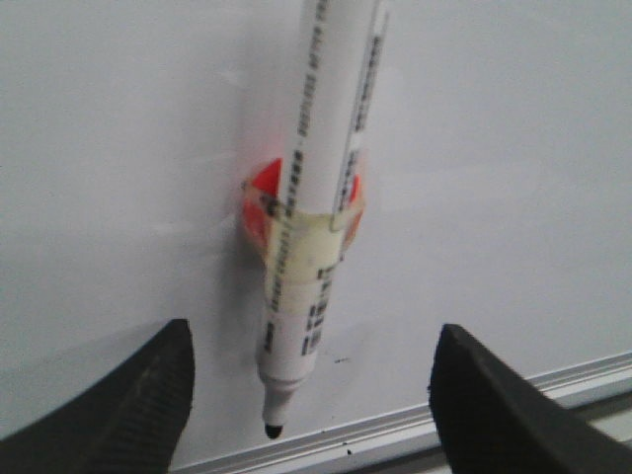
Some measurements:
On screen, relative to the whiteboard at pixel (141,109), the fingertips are lower.
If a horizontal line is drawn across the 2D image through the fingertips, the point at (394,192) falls above it.
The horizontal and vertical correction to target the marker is 4 mm right and 71 mm up.
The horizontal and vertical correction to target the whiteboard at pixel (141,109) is 36 mm left and 57 mm up.
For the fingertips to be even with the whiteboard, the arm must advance 6 mm.
